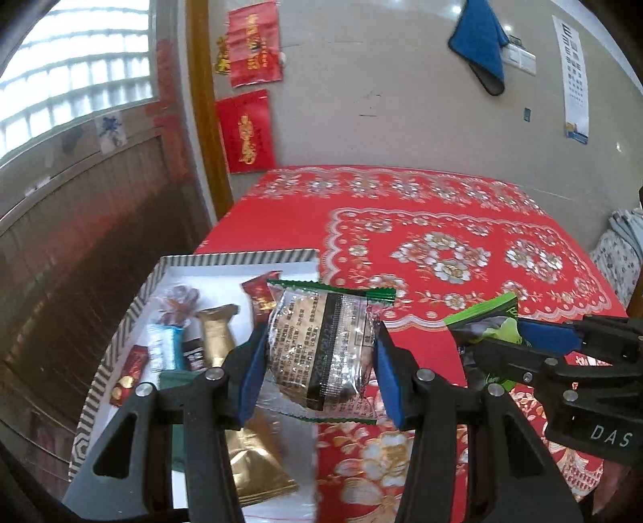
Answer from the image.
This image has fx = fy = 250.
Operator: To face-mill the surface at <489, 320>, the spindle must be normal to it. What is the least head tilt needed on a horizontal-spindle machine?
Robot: 72°
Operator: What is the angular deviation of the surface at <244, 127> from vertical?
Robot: 4°
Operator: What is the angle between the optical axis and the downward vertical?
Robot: 52°
